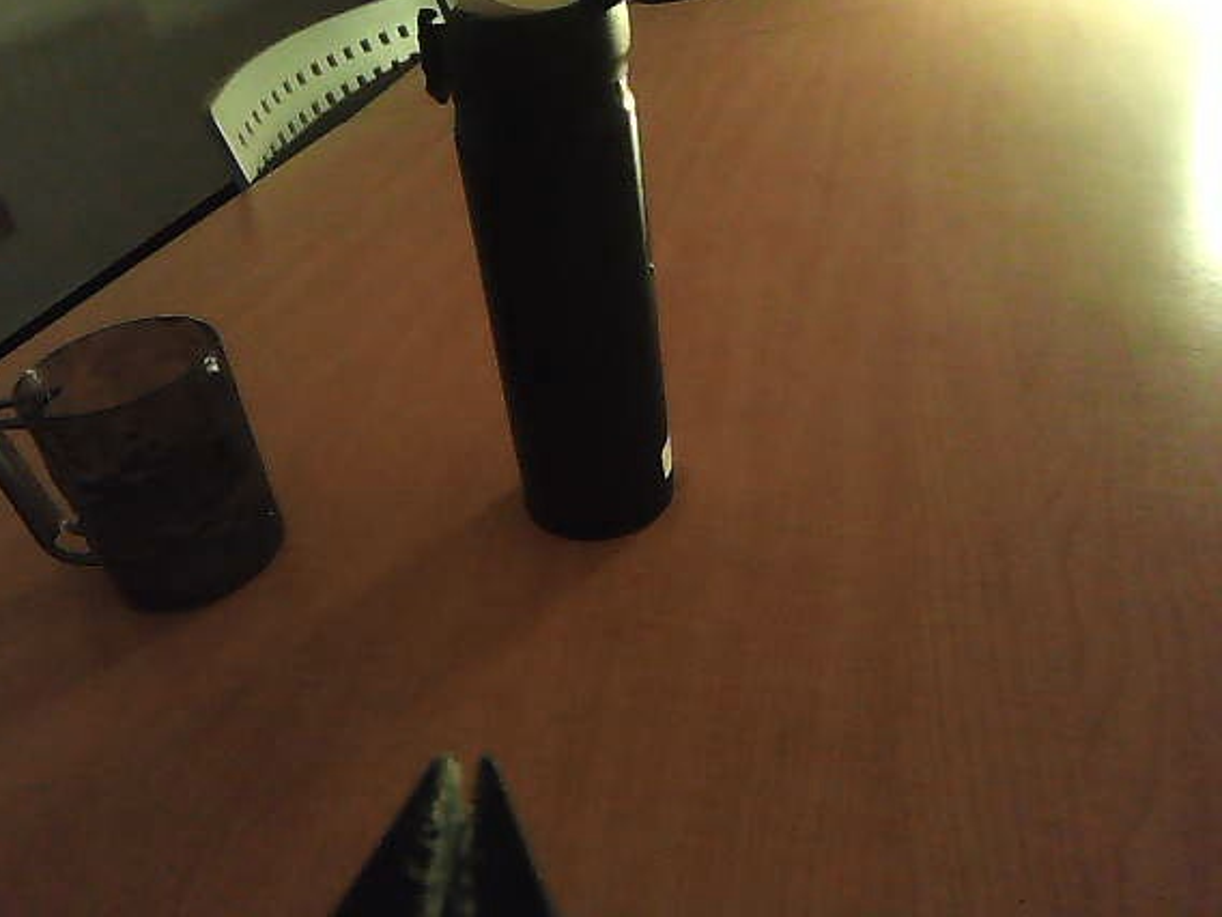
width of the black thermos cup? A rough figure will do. roughly 6 centimeters
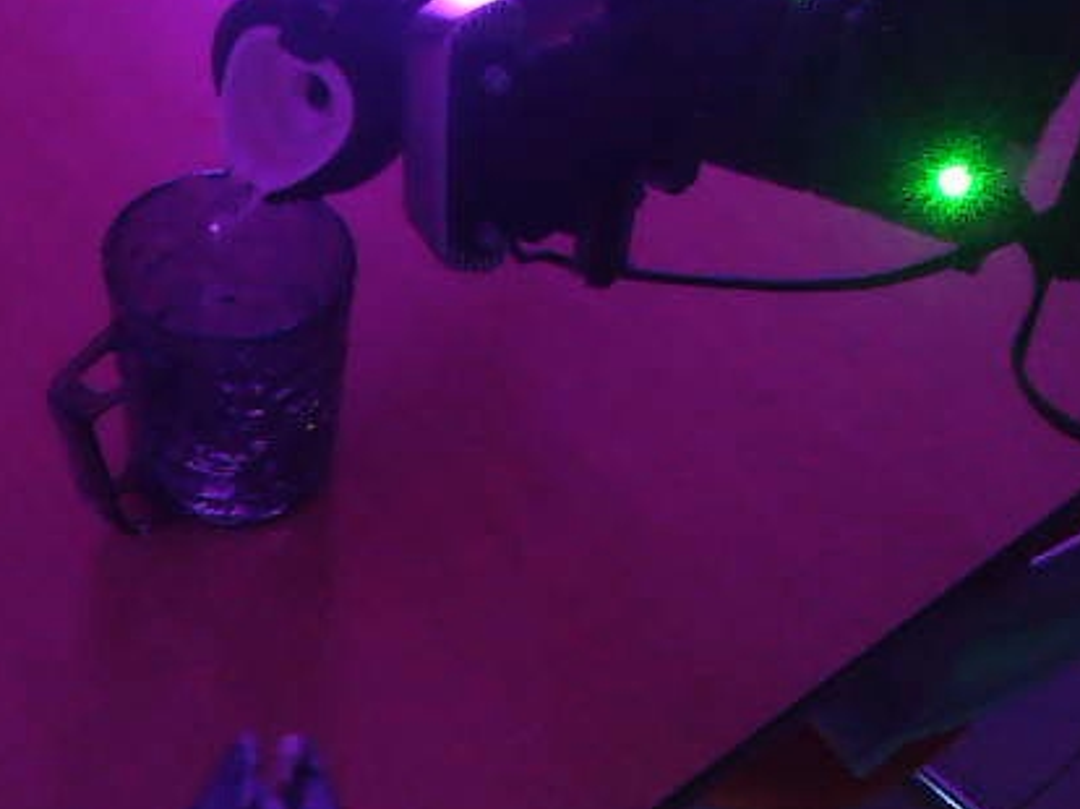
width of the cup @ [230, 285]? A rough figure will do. roughly 8 centimeters
